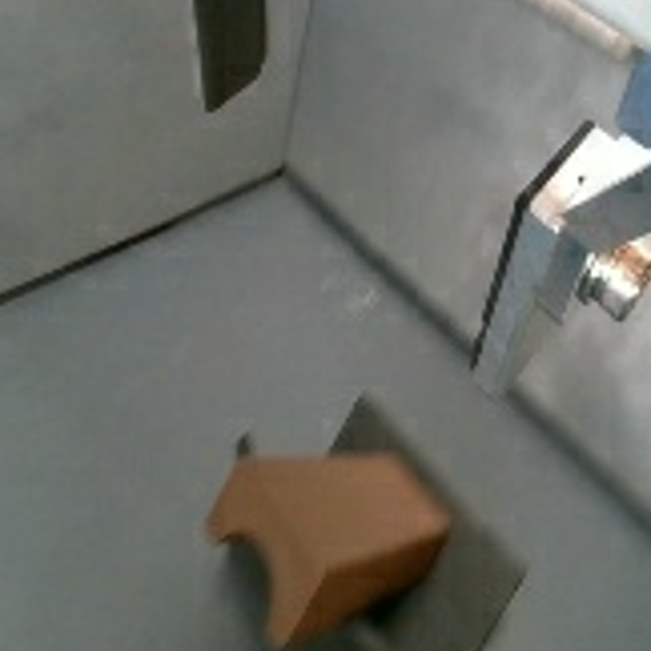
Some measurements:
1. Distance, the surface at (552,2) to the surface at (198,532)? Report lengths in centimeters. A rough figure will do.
About 41 cm
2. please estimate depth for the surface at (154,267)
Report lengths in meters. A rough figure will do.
About 0.47 m
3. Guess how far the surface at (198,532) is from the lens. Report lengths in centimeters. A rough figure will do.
About 35 cm
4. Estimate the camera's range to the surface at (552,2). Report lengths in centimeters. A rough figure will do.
About 51 cm
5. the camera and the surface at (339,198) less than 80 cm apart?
Yes
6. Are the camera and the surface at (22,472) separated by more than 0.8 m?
No
